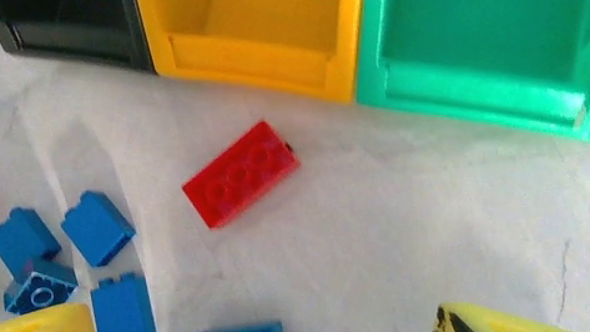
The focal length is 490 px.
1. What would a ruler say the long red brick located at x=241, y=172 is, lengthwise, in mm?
Probably 64 mm.
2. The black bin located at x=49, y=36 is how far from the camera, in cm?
That's 32.0 cm.
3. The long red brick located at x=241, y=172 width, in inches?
I'd say 1.4 in.
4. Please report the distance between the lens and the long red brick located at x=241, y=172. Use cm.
Roughly 28.6 cm from the viewpoint.
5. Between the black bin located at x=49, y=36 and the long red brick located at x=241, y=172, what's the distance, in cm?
Around 15.8 cm.
